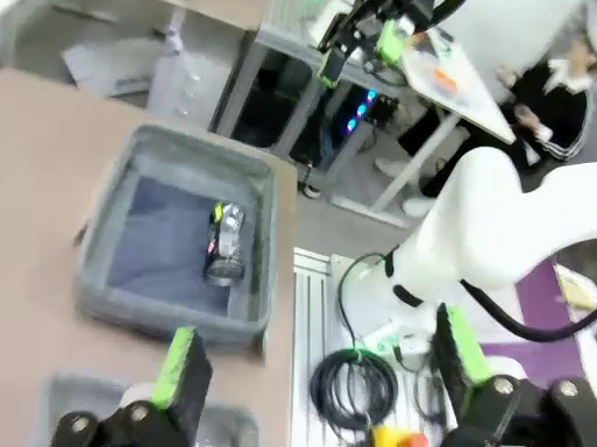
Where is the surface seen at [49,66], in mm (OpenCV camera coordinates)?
(-1298, -810, 1826)

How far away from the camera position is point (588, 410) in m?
0.078

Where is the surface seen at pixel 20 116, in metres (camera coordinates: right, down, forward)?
(-0.453, -0.171, 0.567)

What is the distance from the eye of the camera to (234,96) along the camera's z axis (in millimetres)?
1712

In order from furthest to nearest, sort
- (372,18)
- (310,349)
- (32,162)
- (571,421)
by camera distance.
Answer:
(310,349) > (32,162) > (372,18) > (571,421)

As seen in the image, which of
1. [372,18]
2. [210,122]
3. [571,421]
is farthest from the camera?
[210,122]

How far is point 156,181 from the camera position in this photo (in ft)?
2.004

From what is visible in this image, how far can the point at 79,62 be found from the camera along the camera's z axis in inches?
74.15

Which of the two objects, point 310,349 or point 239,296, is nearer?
point 239,296

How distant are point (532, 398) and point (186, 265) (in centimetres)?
50.4

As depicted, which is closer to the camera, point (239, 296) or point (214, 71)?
point (239, 296)

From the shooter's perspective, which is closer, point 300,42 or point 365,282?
point 365,282

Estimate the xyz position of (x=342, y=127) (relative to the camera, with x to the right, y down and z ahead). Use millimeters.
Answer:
(205, -444, 1912)

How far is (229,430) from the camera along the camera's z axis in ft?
1.341

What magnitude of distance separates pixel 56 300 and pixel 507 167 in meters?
0.635

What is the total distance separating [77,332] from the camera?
17.07 inches

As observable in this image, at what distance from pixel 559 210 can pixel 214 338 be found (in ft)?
1.518

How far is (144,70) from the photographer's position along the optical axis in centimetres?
206.3

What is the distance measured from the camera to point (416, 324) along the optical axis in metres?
0.729

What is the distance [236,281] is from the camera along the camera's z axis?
1.834ft

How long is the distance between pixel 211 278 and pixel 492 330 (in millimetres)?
620

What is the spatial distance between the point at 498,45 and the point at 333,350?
2940 millimetres

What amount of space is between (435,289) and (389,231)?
163.1 centimetres
